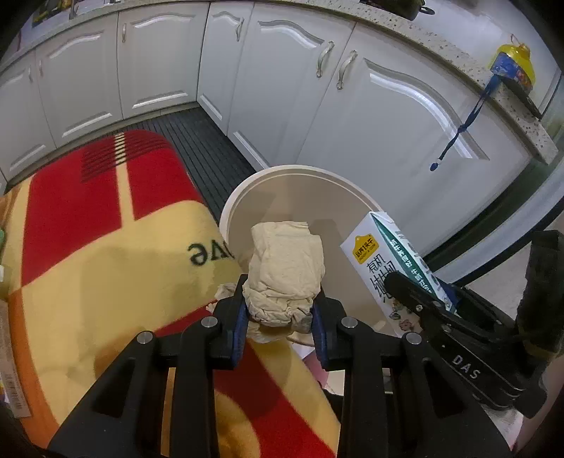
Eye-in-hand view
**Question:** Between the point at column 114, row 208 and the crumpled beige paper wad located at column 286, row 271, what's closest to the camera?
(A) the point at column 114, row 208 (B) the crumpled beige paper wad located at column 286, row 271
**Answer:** (B)

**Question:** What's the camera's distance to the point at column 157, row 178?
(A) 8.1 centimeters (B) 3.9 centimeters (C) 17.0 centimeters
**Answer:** (C)

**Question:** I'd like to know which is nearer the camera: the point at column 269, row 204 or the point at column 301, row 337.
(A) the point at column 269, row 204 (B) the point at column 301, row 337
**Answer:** (B)

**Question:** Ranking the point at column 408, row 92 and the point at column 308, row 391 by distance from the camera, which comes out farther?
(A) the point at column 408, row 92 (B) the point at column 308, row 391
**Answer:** (A)

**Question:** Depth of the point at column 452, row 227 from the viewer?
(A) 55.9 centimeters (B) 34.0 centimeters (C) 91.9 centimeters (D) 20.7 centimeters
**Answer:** (B)

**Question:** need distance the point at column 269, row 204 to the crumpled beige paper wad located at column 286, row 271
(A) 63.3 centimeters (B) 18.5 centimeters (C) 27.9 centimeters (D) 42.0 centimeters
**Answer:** (C)

